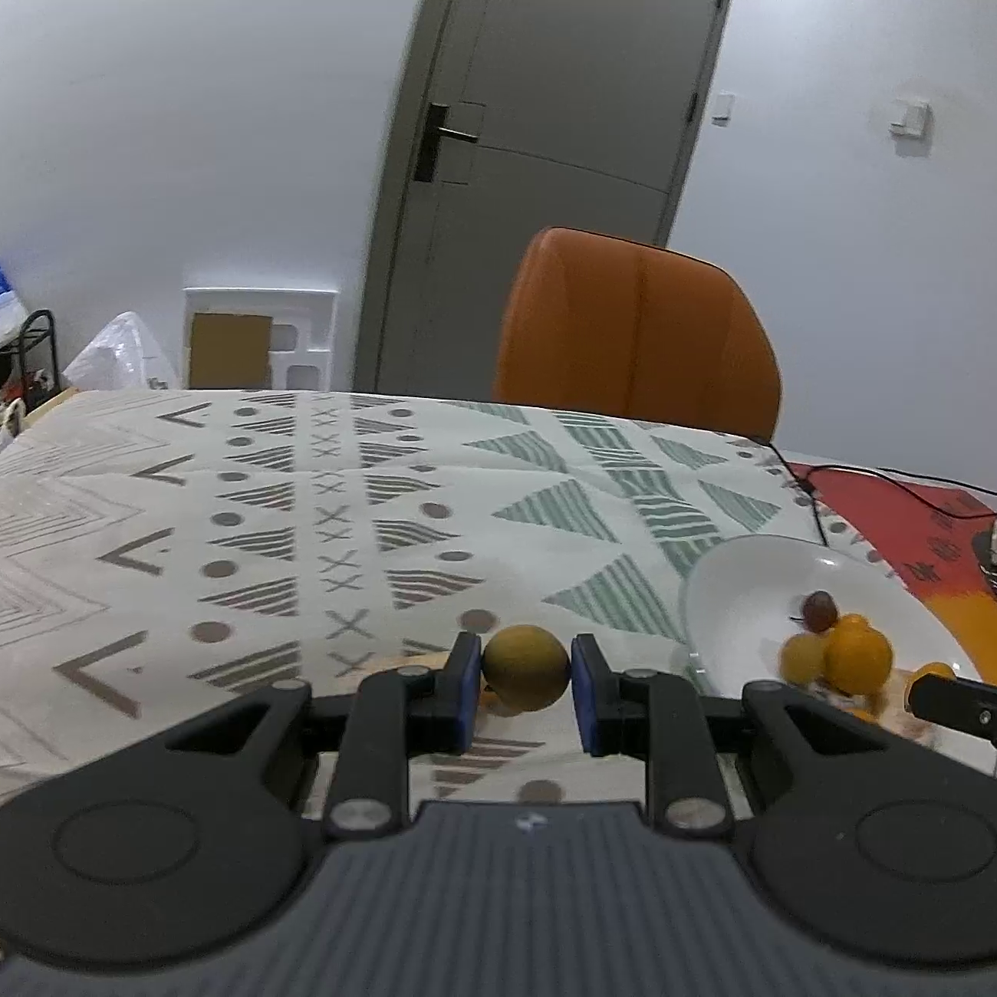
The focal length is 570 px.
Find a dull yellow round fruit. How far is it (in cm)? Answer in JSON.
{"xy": [524, 659], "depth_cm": 13.4}
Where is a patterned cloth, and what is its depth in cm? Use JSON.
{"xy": [161, 555], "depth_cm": 24.7}
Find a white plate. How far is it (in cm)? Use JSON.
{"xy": [741, 597], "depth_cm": 30.3}
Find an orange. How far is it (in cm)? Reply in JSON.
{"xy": [860, 652], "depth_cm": 25.6}
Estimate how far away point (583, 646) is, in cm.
13.1
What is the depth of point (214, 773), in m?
0.060
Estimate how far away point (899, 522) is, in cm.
51.9
